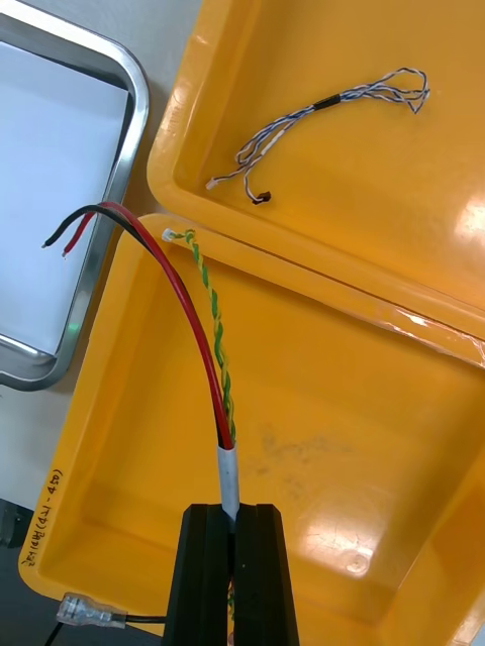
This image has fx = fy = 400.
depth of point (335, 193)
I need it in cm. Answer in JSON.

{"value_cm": 29.4}

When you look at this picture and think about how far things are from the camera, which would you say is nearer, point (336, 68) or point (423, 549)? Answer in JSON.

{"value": "point (336, 68)"}

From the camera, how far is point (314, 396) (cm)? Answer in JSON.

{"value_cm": 33.0}

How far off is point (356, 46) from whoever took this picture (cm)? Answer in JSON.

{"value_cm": 27.2}

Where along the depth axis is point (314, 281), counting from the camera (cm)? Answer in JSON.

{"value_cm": 24.6}

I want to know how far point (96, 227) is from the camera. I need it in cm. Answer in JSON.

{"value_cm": 28.5}

